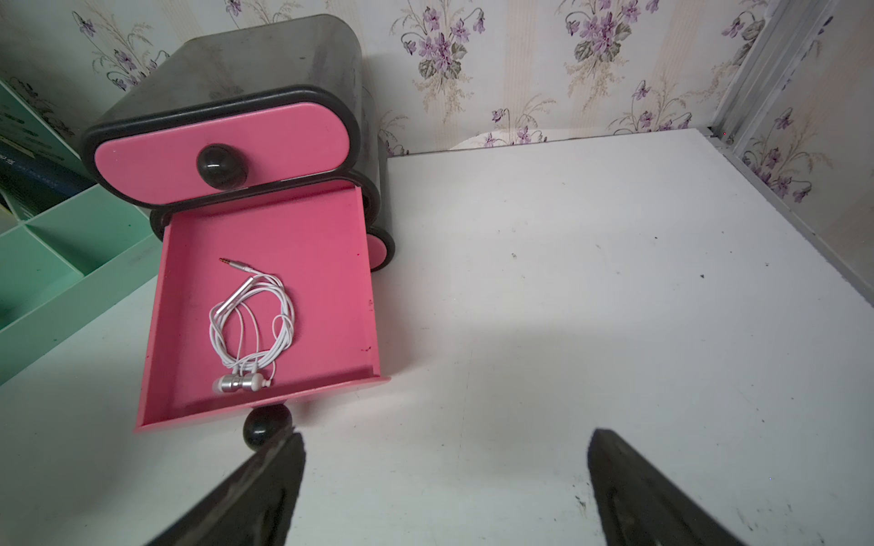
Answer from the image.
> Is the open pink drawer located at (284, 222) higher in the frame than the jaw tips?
yes
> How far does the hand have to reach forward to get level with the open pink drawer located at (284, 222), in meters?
around 0.214 meters
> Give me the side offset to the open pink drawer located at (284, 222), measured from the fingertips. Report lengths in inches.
5.8 inches to the left
